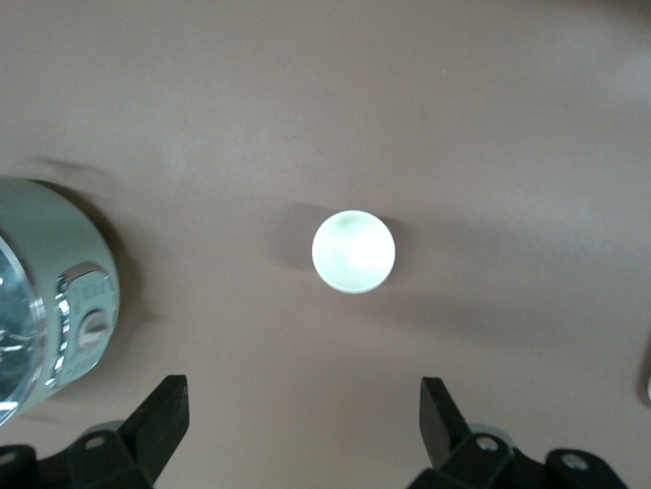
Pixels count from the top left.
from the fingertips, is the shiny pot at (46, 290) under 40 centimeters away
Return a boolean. true
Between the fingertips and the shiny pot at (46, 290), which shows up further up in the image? the shiny pot at (46, 290)
